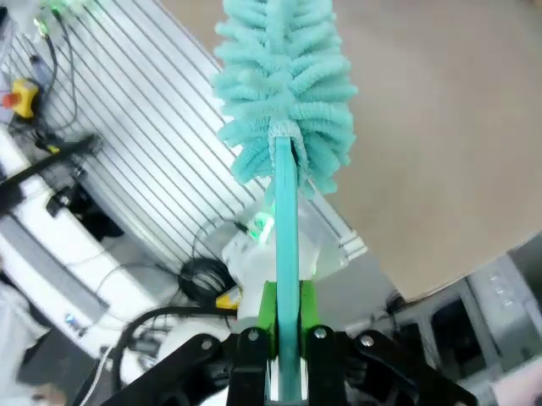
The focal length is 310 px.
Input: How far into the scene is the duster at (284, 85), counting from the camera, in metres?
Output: approx. 0.127 metres
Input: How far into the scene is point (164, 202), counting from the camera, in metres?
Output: approx. 0.662 metres
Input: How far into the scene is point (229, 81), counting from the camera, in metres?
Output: approx. 0.136 metres
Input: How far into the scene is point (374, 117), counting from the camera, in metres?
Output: approx. 0.369 metres
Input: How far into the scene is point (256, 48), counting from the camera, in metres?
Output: approx. 0.129 metres
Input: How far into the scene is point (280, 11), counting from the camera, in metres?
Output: approx. 0.128 metres
